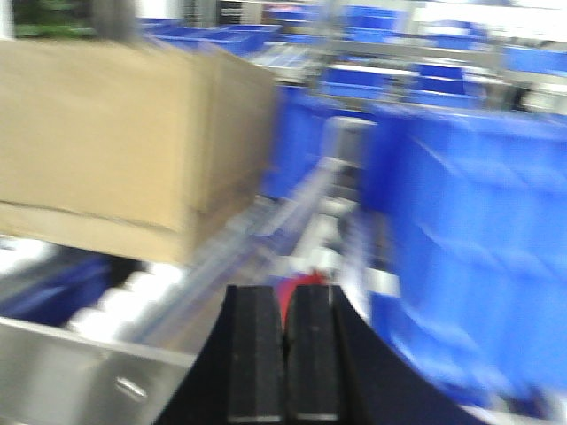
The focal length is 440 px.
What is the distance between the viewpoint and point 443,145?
26.6cm

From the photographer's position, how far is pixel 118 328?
319 mm

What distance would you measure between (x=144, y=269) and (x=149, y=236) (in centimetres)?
3.9

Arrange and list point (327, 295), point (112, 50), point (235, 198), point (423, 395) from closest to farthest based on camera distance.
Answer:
point (423, 395) < point (327, 295) < point (112, 50) < point (235, 198)

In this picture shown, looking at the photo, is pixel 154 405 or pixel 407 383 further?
pixel 154 405

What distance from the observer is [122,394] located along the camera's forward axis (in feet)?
0.892

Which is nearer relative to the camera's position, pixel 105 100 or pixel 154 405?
pixel 154 405

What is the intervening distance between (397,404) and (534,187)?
0.218 m

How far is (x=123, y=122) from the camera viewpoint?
37.3 cm

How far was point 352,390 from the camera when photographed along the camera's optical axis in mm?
74

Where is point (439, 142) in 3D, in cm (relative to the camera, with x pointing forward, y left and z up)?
(27.8, -9.9, 3.5)

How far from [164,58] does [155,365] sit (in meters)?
0.237

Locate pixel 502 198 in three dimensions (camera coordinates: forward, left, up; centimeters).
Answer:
(25.0, -12.4, 0.0)

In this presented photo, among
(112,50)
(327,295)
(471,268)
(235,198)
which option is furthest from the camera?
(235,198)

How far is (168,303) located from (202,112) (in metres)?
0.165

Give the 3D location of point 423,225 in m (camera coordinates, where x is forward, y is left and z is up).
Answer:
(0.301, -0.096, -0.019)

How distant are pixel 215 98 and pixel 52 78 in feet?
0.450

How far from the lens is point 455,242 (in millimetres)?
263

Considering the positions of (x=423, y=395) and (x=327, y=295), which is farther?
(x=327, y=295)

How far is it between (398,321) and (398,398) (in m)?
0.260

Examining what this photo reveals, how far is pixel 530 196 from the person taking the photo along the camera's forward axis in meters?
0.246

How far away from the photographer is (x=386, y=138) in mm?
654

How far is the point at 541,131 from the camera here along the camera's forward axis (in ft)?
0.793
